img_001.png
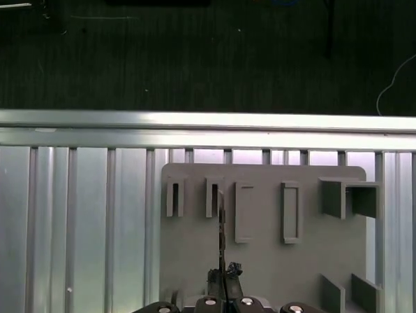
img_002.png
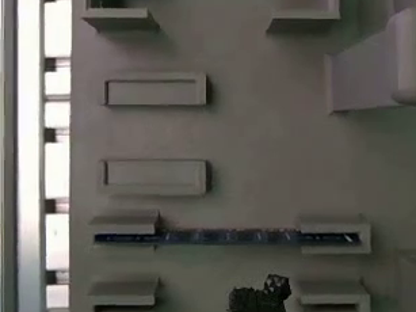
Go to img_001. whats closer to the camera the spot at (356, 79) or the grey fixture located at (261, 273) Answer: The grey fixture located at (261, 273)
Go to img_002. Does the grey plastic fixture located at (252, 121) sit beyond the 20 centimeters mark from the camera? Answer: Yes
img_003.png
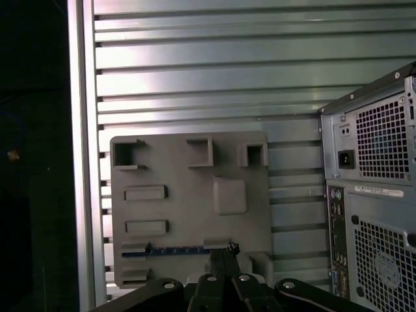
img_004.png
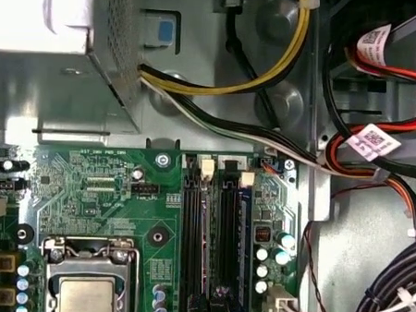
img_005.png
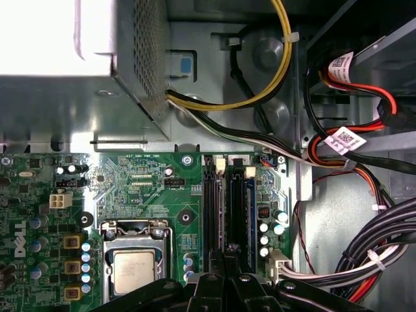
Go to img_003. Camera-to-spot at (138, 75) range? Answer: About 36.8 centimeters
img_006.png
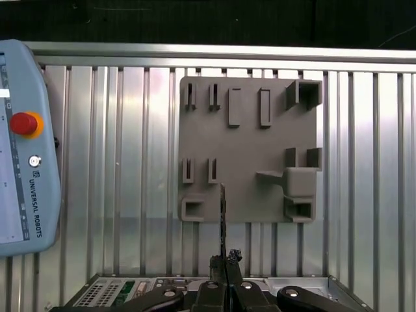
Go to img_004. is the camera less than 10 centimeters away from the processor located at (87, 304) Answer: No
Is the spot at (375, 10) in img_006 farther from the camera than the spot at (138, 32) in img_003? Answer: Yes
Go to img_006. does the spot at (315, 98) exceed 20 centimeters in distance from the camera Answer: Yes
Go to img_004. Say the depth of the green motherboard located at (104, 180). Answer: About 20.2 centimeters
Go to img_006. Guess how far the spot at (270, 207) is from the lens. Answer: About 38.6 centimeters
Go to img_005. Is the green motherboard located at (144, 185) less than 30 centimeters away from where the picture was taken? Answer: Yes
